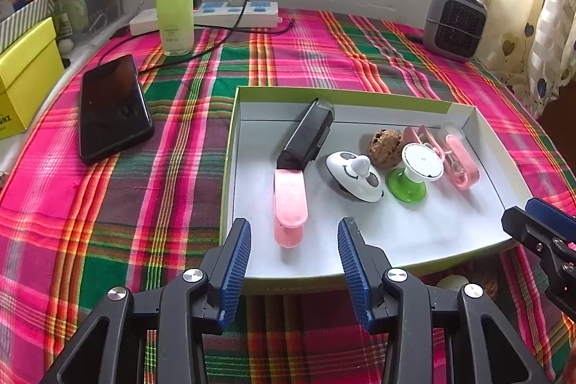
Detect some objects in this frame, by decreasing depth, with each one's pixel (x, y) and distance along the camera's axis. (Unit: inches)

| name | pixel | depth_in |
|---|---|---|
| white power strip | [256, 14] | 14.2 |
| black smartphone | [115, 116] | 7.8 |
| pink plastic clip | [460, 168] | 7.4 |
| shallow cardboard box | [451, 227] | 6.6 |
| white spinning top | [356, 174] | 6.5 |
| pink plastic clip | [290, 211] | 5.5 |

